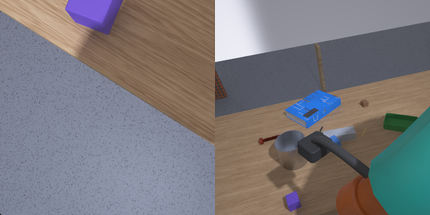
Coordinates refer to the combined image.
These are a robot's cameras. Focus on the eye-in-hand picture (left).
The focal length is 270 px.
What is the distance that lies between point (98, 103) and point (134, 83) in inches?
32.87

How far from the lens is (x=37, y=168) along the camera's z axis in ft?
3.49

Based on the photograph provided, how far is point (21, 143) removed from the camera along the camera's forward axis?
1077 mm

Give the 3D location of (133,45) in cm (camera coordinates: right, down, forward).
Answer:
(2.0, -4.6, 20.3)

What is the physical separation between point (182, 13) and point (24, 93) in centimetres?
96.2

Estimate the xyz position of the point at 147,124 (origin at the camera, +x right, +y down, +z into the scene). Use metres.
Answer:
(0.148, 0.061, 1.005)

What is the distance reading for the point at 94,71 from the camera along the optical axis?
104.1 centimetres

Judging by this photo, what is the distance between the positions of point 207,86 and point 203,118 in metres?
0.02

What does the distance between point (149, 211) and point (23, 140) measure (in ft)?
1.81

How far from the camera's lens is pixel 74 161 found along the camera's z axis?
3.421 ft

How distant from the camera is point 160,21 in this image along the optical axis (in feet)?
0.66

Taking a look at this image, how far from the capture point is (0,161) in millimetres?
1088

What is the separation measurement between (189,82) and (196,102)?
16mm

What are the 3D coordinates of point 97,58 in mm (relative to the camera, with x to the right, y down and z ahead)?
(-8, -37, 207)

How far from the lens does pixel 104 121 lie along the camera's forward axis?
103.0 centimetres

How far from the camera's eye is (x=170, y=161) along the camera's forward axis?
0.99 m

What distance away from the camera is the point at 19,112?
108.2 cm
